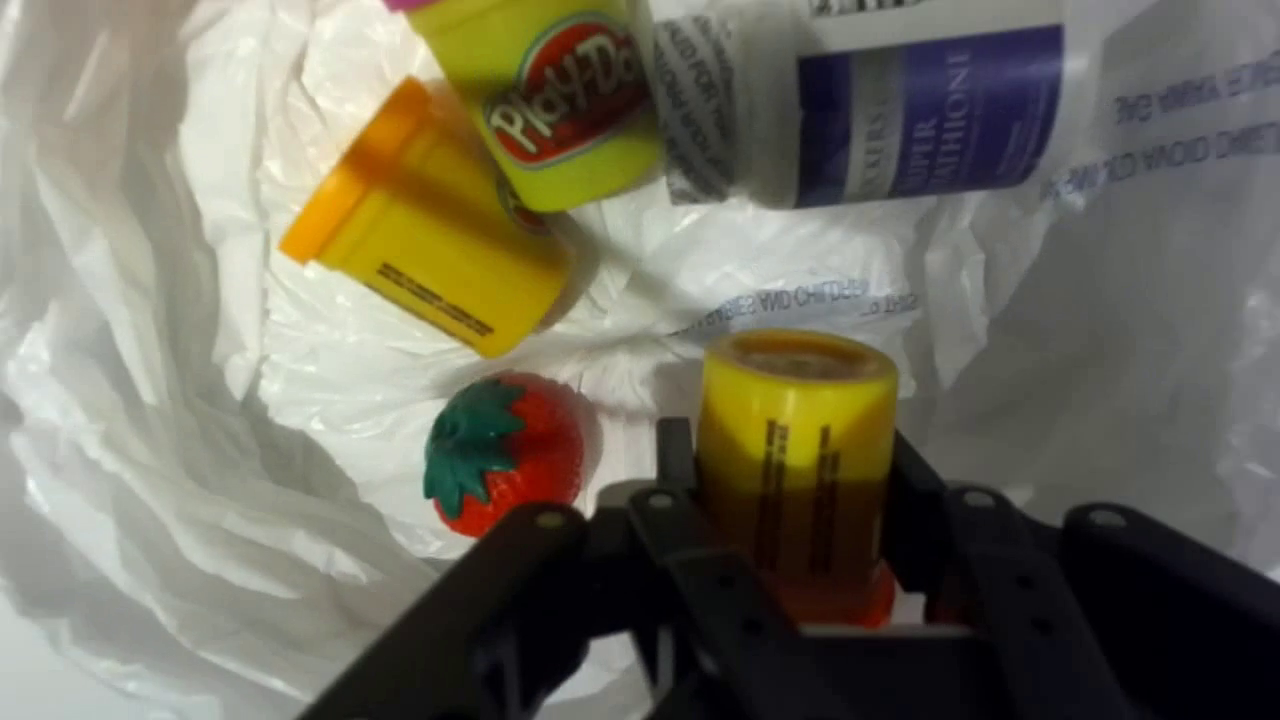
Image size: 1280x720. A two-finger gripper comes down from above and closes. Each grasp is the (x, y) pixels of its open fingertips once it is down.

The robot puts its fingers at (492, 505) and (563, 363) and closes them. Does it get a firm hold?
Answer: Yes

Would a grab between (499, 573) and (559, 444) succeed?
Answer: No

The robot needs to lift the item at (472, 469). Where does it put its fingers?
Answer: [[388, 358], [643, 499]]

